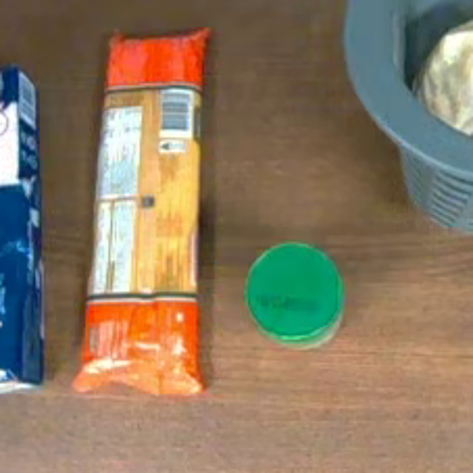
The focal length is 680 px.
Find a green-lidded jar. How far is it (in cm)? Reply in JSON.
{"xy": [296, 286], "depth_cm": 45.6}
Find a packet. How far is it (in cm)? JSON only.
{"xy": [138, 344], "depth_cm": 50.7}
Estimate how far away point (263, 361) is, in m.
0.523
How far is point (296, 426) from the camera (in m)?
0.505
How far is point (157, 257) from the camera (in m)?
0.529
